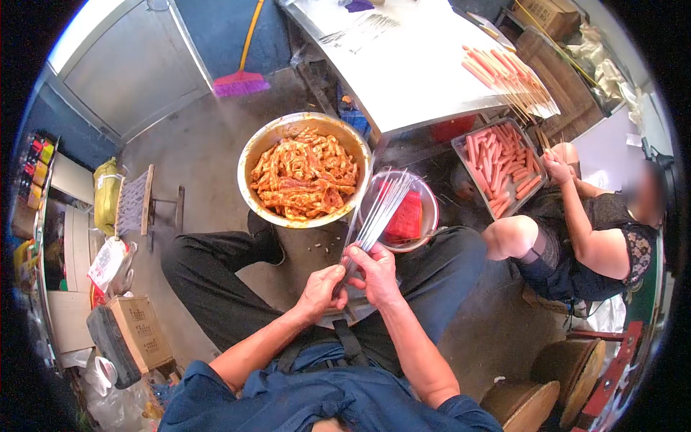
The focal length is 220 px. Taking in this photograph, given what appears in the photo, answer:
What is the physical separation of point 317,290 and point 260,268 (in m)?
0.480

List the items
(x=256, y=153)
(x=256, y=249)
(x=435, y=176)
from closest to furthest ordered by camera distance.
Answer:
1. (x=256, y=153)
2. (x=256, y=249)
3. (x=435, y=176)

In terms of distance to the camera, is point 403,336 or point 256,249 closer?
point 403,336

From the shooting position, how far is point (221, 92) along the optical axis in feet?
2.865

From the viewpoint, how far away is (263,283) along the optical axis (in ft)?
2.478

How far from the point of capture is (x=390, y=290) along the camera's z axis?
356 millimetres

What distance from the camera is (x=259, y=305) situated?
422 millimetres

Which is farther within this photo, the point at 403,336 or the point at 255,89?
the point at 255,89

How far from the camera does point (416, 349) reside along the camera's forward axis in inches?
13.01

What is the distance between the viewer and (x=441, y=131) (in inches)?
34.35

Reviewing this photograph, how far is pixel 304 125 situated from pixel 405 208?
0.367 meters

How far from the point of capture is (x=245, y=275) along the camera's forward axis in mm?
731

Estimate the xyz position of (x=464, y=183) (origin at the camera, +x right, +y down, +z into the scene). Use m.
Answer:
(0.489, -0.154, 0.792)

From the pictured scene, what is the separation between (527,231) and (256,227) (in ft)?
2.841

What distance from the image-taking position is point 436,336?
388mm

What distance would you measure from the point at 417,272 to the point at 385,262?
0.097 metres

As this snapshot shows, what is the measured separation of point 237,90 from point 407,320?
119.0 centimetres

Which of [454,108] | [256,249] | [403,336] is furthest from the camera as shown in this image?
[256,249]

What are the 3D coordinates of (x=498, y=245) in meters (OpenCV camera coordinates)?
(0.406, 0.062, 0.477)

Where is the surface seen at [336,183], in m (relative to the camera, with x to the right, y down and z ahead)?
(-0.017, -0.088, 0.514)

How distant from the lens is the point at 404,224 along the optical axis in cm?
61.2

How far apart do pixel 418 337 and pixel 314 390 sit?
0.200 metres
